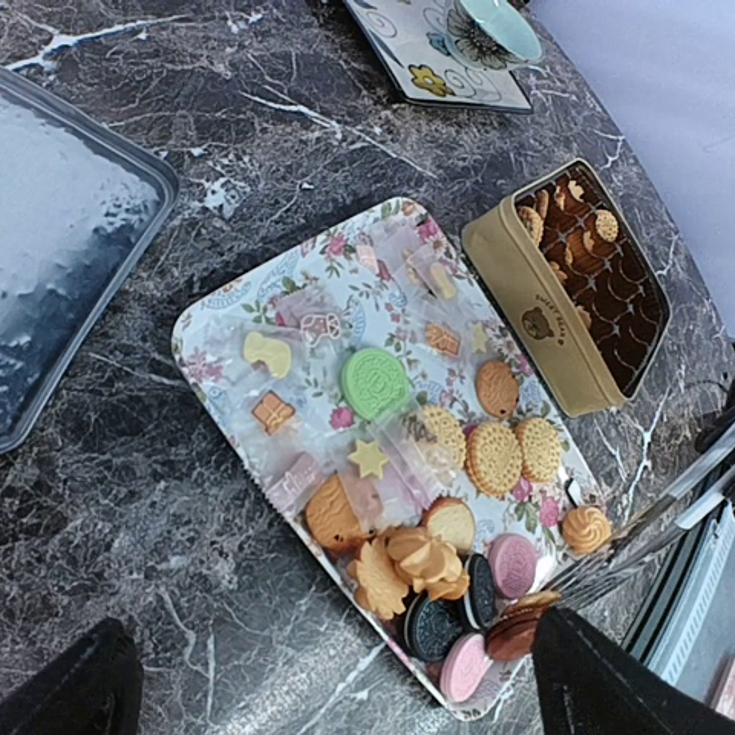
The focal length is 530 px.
Checking alignment with the gold tin at pixel 593,366: does the arm go left or right? Reply in plain English.
Answer: From what I can see, right.
Checking alignment with the flowery tray at pixel 356,264: does the arm go left or right? Reply in plain English.
Answer: From what I can see, right.
How much approach distance remains between the fingertips and the gold tin at pixel 593,366? [inches] Reply in plain English.
Answer: About 10.3 inches, forward only.
depth of the flowery tray at pixel 356,264
[inches] Reply in plain English.
Answer: I'd say 12.9 inches.
Up-down offset from the TCP line to the flowery tray at pixel 356,264, per the wrist camera? [inches] Reply in plain English.
Answer: Estimate: 0.6 inches up.
